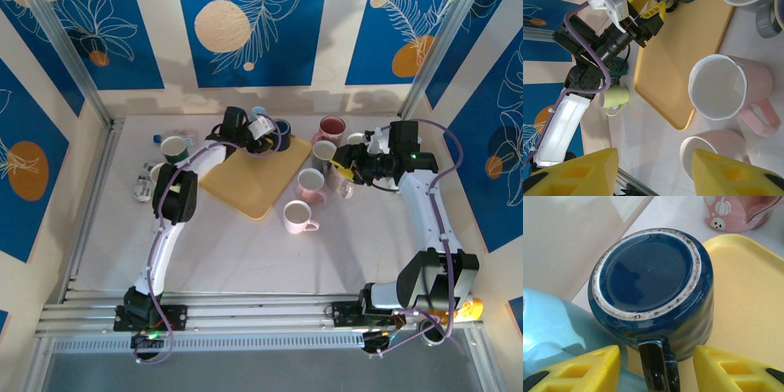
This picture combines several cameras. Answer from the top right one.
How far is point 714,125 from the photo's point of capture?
333 mm

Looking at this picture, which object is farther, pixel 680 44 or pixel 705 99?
pixel 680 44

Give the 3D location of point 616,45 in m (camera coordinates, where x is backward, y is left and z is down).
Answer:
(-0.348, 0.078, -0.115)

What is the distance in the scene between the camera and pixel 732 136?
26.5cm

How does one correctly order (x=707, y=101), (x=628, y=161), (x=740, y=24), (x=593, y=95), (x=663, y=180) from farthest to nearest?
(x=628, y=161) → (x=663, y=180) → (x=593, y=95) → (x=740, y=24) → (x=707, y=101)

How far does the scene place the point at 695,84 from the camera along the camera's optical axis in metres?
0.236

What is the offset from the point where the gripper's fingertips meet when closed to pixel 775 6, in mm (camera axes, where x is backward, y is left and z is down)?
(-48, -108, -115)

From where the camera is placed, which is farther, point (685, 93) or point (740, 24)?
point (685, 93)

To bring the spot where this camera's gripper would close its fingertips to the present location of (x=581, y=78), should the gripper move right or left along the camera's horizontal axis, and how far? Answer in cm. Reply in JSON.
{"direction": "left", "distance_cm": 15.0}

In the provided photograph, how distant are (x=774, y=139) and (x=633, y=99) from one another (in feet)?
1.453

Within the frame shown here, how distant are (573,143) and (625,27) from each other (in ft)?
2.279

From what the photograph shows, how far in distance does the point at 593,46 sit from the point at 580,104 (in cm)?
13.3

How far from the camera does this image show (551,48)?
790 mm

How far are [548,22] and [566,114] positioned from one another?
22.69 inches

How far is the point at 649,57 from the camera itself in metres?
0.494

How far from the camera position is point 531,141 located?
27.74 inches

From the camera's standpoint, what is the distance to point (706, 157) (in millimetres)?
77

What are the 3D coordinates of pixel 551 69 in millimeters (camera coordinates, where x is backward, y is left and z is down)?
(-781, 496, -142)

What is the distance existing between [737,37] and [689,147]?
0.210 meters

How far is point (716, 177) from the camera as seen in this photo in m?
0.061

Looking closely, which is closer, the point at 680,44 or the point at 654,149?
the point at 680,44

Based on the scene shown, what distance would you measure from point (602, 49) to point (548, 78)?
1.896 ft

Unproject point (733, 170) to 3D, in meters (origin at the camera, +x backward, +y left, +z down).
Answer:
(-0.071, -0.036, 0.032)

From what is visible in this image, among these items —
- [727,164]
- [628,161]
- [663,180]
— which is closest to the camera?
[727,164]

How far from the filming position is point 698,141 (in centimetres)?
27.8

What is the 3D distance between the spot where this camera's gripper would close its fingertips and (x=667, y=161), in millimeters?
410

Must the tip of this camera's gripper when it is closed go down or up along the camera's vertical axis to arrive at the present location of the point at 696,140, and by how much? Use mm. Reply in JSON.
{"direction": "down", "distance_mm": 38}
